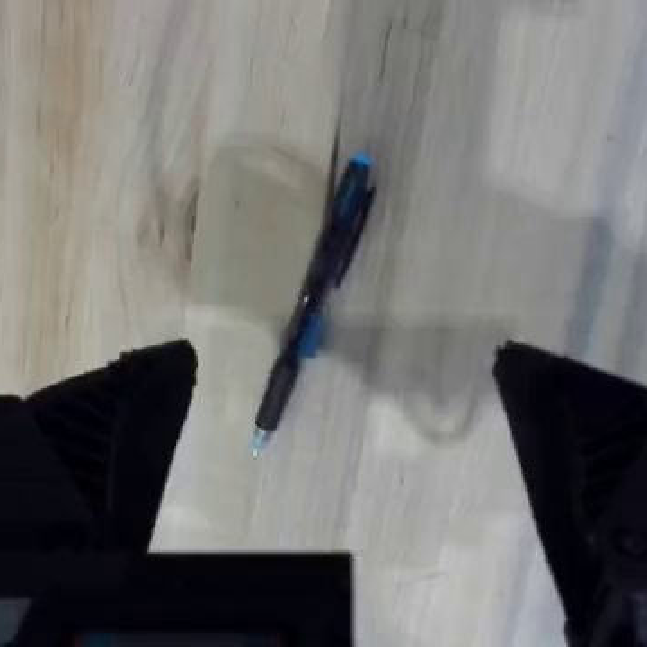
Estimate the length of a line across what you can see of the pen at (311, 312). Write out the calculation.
Physical size ≈ 14.3 cm
Edges: (263, 448), (368, 157)
Apparent size = sqrt((368 - 263)^2 + (448 - 157)^2) = 309 px
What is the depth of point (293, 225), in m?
0.29
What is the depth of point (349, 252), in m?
0.28
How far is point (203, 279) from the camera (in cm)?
29.8
